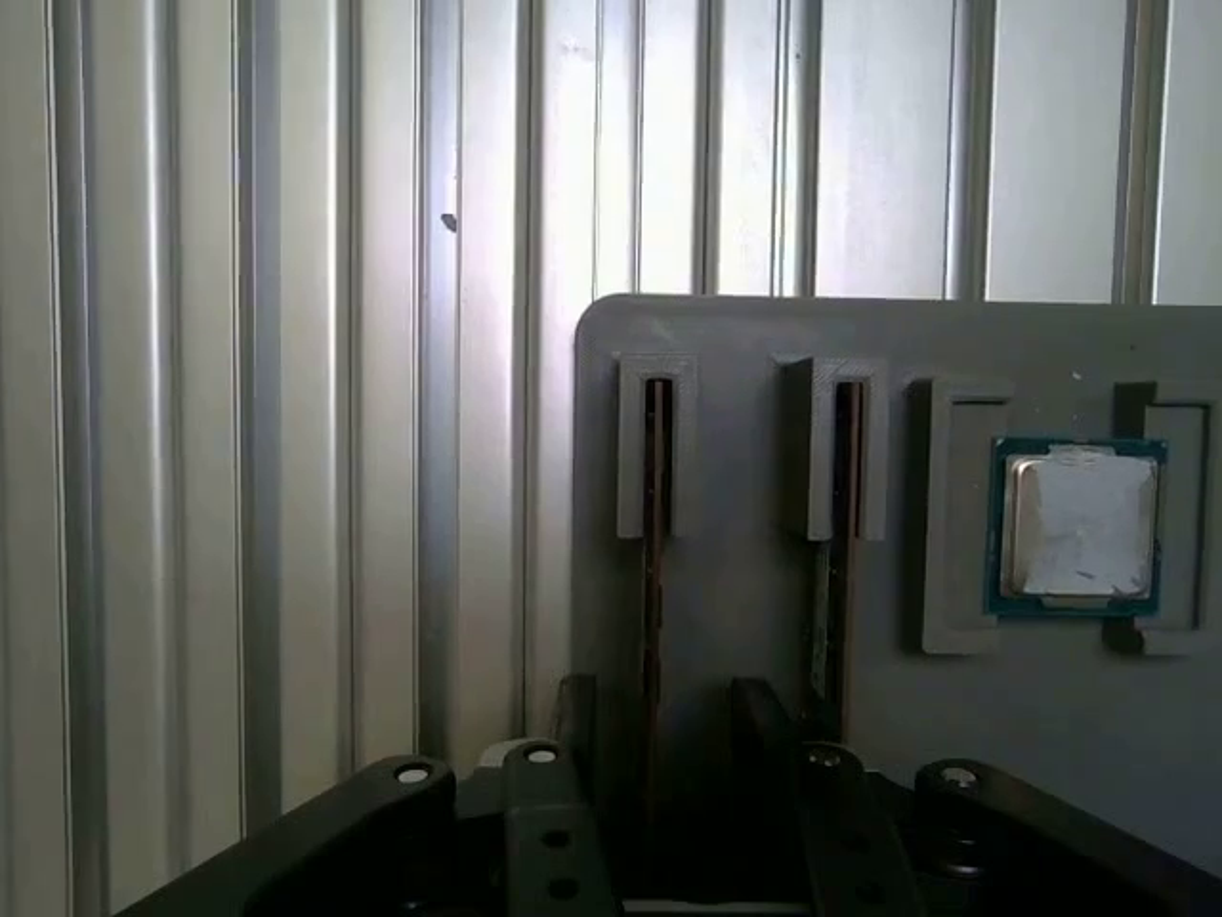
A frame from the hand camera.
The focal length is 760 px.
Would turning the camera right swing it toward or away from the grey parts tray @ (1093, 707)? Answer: Toward.
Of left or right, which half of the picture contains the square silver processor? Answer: Right.
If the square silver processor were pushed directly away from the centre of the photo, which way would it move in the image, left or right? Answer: Right.
